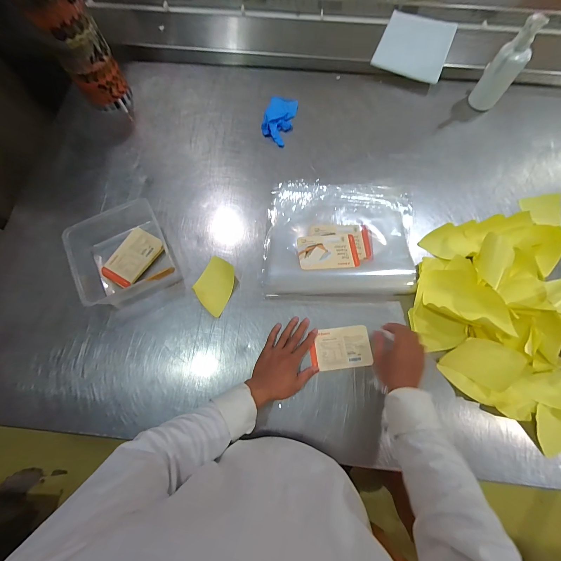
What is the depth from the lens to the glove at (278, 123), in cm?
74.6
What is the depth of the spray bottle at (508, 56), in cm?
68.1
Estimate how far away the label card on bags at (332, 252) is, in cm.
59.5
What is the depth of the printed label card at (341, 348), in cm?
56.6
